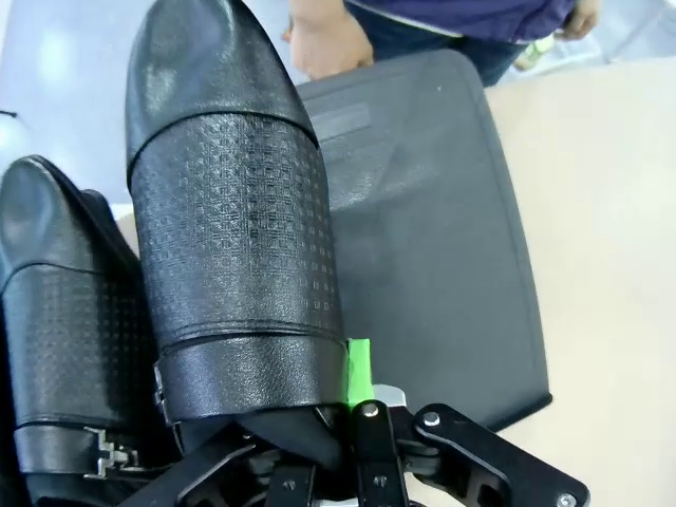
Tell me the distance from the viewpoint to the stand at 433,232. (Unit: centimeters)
Somewhere near 21.5cm.
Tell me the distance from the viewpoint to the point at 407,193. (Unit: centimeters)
Somewhere near 21.0cm.
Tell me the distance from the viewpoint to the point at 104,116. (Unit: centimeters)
Somewhere near 123.0cm.
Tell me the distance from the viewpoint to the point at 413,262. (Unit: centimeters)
Somewhere near 21.6cm.
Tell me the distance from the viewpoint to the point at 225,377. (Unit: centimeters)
Somewhere near 9.3cm.
